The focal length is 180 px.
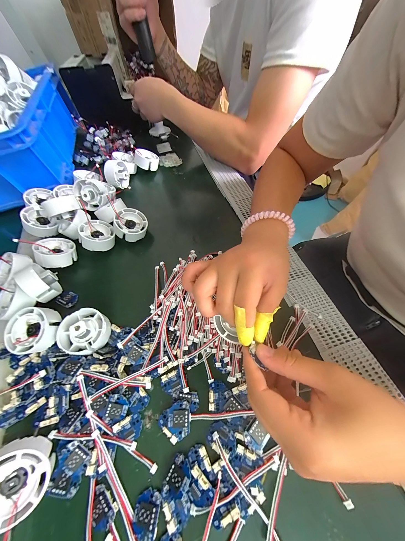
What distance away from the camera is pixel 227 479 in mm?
168

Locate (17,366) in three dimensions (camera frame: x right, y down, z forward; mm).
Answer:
(-225, 117, 223)

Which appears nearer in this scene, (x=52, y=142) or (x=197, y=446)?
(x=197, y=446)

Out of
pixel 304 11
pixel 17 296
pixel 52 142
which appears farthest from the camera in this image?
pixel 52 142

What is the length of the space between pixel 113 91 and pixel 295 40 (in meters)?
0.49

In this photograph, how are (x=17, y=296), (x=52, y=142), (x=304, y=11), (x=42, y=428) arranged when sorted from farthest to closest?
(x=52, y=142), (x=304, y=11), (x=17, y=296), (x=42, y=428)

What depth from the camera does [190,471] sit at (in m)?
0.17

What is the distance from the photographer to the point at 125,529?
0.16 meters

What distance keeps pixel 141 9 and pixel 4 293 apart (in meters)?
0.59

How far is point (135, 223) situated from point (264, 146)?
31.6cm

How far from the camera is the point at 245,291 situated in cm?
14.9

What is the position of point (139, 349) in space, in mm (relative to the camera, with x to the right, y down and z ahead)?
(-77, 96, 223)

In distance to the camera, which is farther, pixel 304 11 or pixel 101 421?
pixel 304 11

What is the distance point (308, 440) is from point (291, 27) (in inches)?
20.11

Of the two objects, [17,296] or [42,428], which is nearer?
[42,428]

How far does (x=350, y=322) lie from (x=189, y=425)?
28.3 centimetres

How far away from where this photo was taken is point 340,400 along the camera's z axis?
0.392 ft

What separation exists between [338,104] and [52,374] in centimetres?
43.9

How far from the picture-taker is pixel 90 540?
6.12 inches

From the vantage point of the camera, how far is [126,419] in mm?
195

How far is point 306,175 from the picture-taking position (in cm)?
28.3

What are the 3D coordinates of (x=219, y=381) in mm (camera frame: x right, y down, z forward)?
(19, 127, 210)

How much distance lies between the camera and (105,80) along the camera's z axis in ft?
1.57
